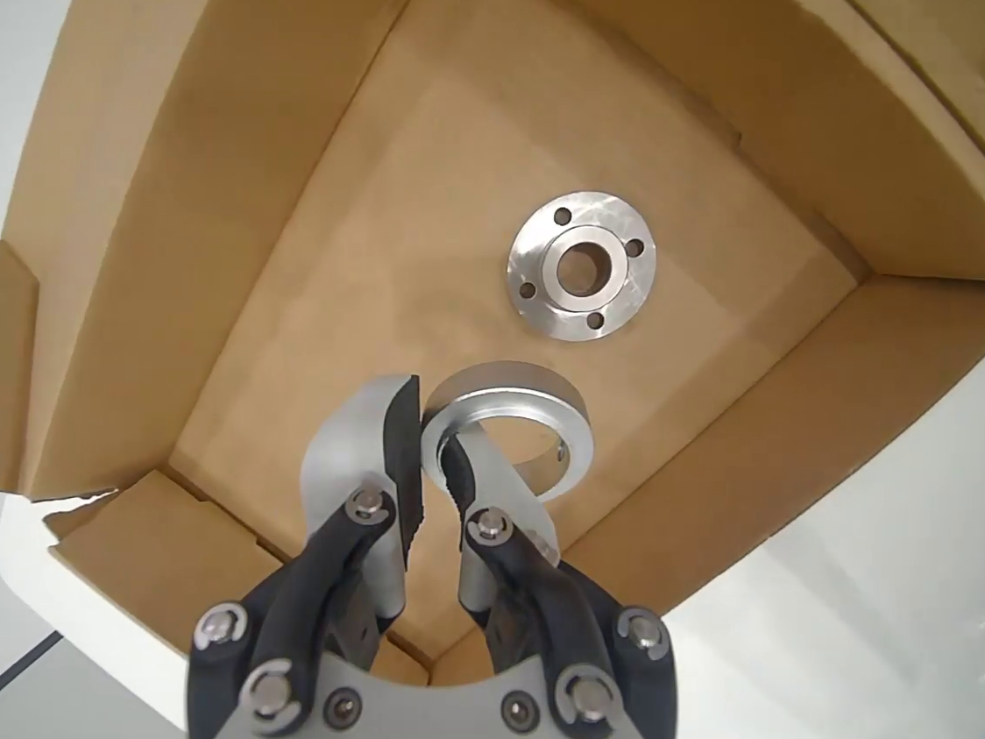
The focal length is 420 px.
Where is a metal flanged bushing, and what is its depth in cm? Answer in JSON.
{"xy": [607, 236], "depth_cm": 14.4}
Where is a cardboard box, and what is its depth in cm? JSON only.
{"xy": [284, 165], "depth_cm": 16.5}
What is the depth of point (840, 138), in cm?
10.7
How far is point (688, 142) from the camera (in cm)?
14.5
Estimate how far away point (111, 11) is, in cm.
22.4
